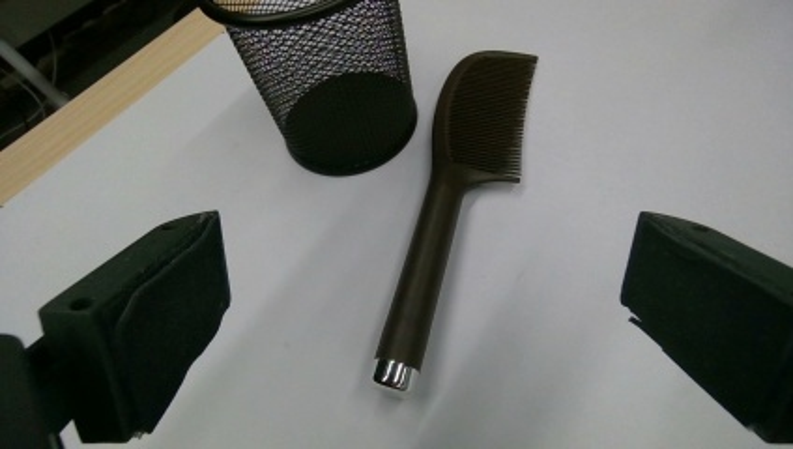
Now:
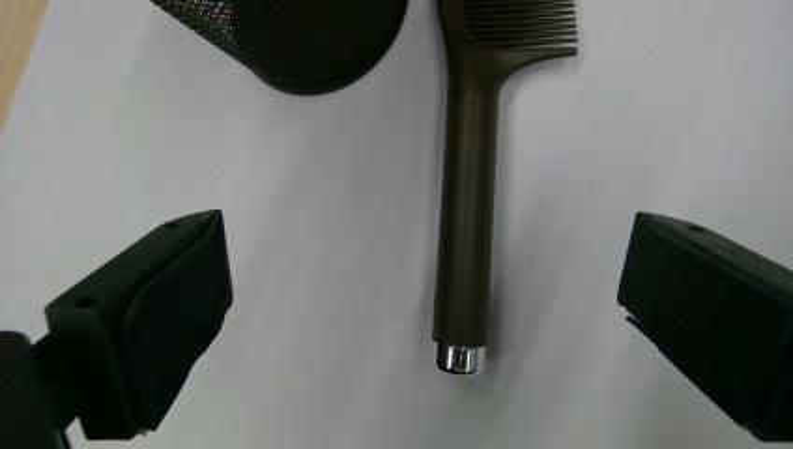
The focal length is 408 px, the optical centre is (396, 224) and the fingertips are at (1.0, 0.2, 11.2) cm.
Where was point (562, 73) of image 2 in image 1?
[509, 195]
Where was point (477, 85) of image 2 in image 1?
[449, 183]
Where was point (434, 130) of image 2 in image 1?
[412, 214]
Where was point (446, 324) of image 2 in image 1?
[390, 340]
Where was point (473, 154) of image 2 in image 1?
[437, 225]
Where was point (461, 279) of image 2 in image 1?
[410, 307]
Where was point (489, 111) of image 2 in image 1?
[455, 200]
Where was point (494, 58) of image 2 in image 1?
[464, 172]
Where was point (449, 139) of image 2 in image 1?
[422, 213]
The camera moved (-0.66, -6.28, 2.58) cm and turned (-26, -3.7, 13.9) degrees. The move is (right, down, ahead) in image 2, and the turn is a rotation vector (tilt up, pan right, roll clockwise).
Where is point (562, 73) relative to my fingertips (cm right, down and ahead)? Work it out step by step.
Same point in image 1: (509, 195)
Lens distortion: small
Corrected for the turn = (509, 195) rotated by (26, 3.7, -13.9) degrees = (522, -51)
Disparity in y = -51 − 73 = -124 px
Pixels from centre = -51 − 224 = -275 px
Depth = (focal length × move down − pixels from centre × move ahead) ÷ disparity = (408 × (-6.28) − (-275) × 2.58) ÷ (-124) = (-2562.24 − (-709.5)) ÷ (-124) = -1852.74 ÷ (-124) = 14.9 cm
Right of the camera = (x − centre x) × depth ÷ focal length = (562 − 396) × 14.9 ÷ 408 = 6.1 cm
Down from the camera = (y − centre y) × depth ÷ focal length = (73 − 224) × 14.9 ÷ 408 = -5.5 cm
Offset = (right, down, depth) − fingertips = (6.1, -5.5, 14.9) − (1.0, 0.2, 11.2) = (5.1, -5.7, 3.7) cm
If I closed now, would that point be between the fingertips? no
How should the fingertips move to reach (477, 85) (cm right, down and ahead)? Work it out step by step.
Same point in image 1: (449, 183)
Lens distortion: small
Corrected for the turn = (449, 183) rotated by (26, 3.7, -13.9) degrees = (449, -47)
Disparity in y = -47 − 85 = -132 px
Pixels from centre = -47 − 224 = -271 px
Depth = (focal length × move down − pixels from centre × move ahead) ÷ disparity = (408 × (-6.28) − (-271) × 2.58) ÷ (-132) = (-2562.24 − (-699.18)) ÷ (-132) = -1863.06 ÷ (-132) = 14.1 cm
Right of the camera = (x − centre x) × depth ÷ focal length = (477 − 396) × 14.1 ÷ 408 = 2.8 cm
Down from the camera = (y − centre y) × depth ÷ focal length = (85 − 224) × 14.1 ÷ 408 = -4.8 cm
Offset = (right, down, depth) − fingertips = (2.8, -4.8, 14.1) − (1.0, 0.2, 11.2) = (1.8, -5.0, 2.9) cm
If I closed now, would that point be between the fingertips? no
